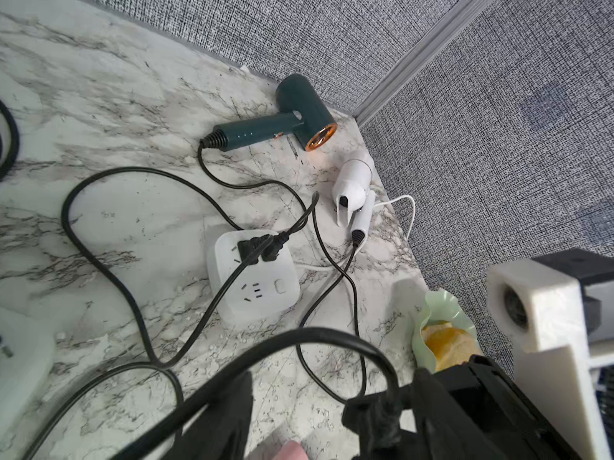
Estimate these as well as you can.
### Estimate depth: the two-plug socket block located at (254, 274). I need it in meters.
0.290

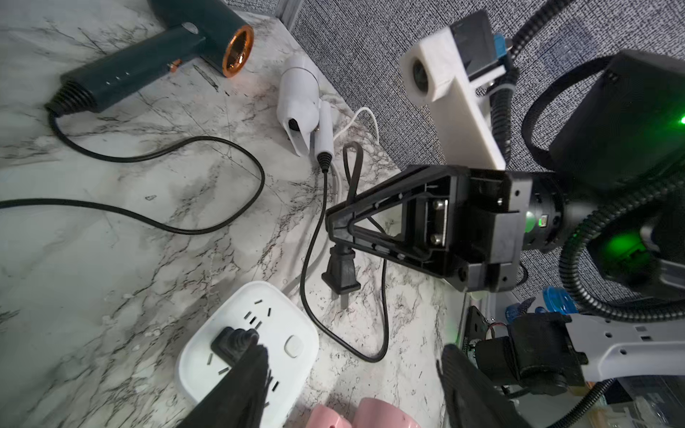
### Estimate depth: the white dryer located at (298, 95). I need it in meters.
0.351

